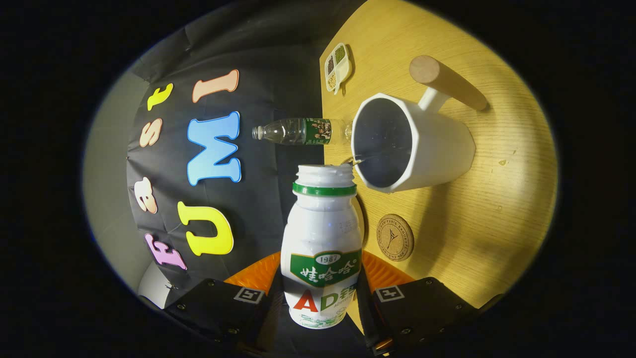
est. distance the spot at x=205, y=88 to the round cork coaster located at x=395, y=237 - 0.979 m
distance camera to the round cork coaster located at x=395, y=237 - 0.230 m
nearer of the spot at x=323, y=236 and the spot at x=205, y=88 - The spot at x=323, y=236
